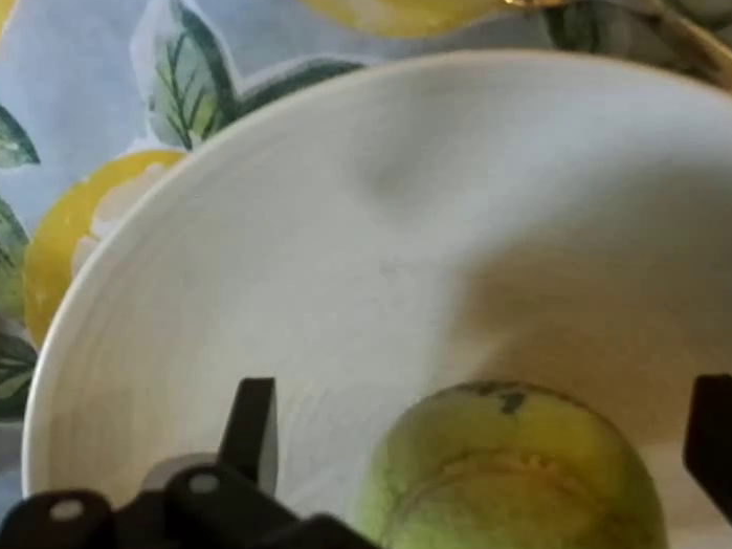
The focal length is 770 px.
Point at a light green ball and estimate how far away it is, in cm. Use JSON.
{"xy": [507, 488], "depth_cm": 13.8}
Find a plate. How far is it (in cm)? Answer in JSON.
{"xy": [539, 218], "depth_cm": 16.6}
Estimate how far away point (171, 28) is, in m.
0.17
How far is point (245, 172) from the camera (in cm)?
15.4
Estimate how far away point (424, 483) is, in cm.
14.5
